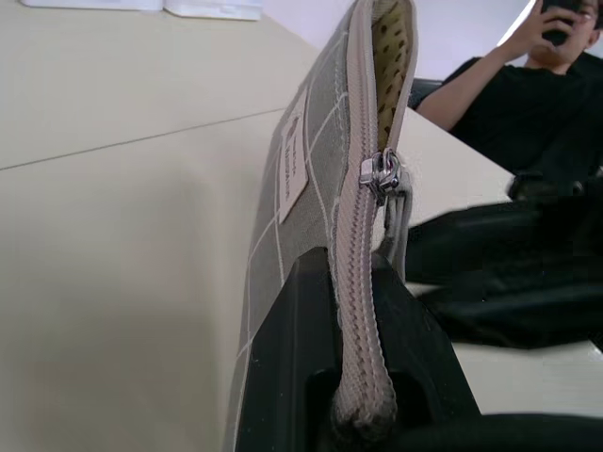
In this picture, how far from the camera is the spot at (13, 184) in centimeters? 20.3
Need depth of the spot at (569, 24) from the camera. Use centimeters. 78.4
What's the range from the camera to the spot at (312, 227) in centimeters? 10.7
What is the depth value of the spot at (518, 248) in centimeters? 12.4
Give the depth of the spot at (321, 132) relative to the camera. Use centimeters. 11.3
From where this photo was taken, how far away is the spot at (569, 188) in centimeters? 13.2
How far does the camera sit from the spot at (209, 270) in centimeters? 20.6
